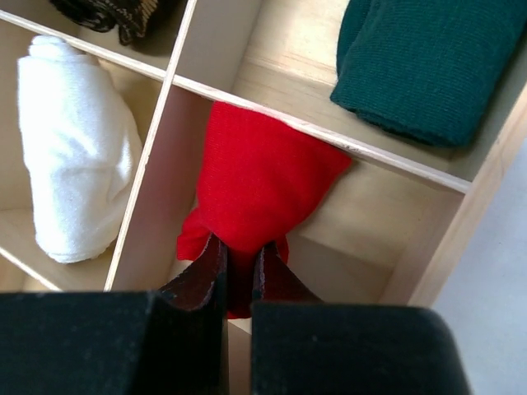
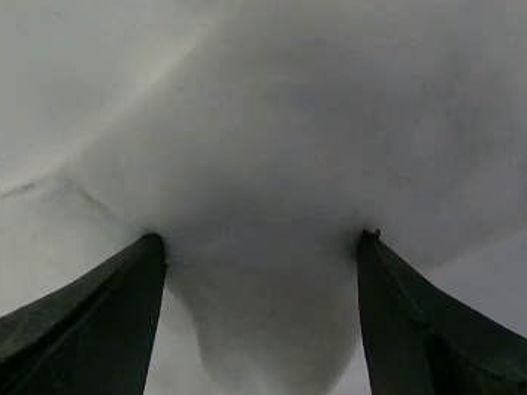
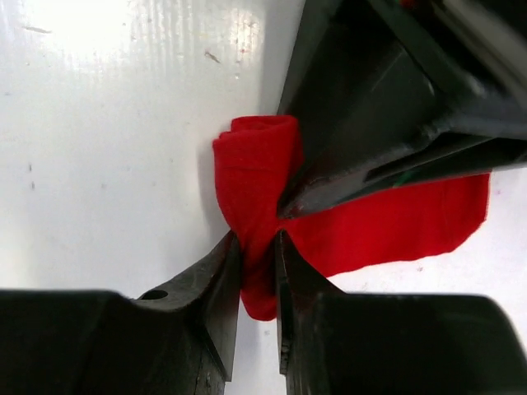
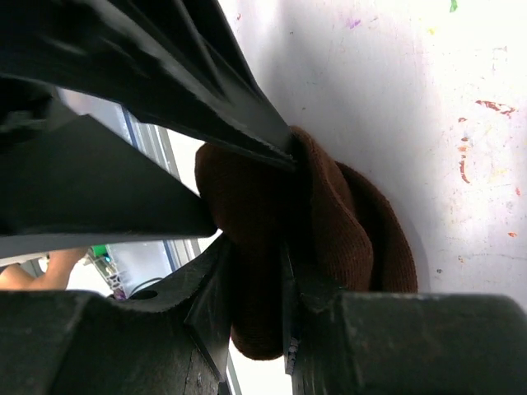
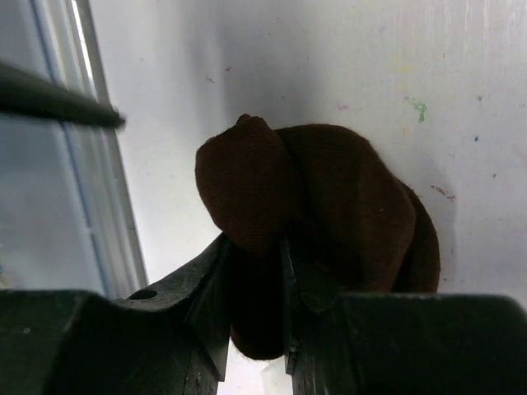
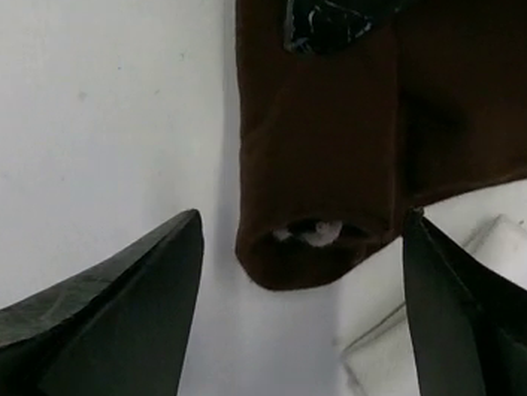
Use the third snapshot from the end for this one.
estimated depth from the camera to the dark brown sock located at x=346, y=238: 105 millimeters
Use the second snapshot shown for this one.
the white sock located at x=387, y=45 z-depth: 117 millimeters
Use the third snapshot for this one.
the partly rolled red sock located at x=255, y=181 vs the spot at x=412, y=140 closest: the spot at x=412, y=140
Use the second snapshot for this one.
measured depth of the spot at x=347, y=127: 128 millimeters
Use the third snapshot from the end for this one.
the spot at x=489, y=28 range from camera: 78 millimeters
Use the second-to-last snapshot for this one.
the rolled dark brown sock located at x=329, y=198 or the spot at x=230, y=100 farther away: the spot at x=230, y=100
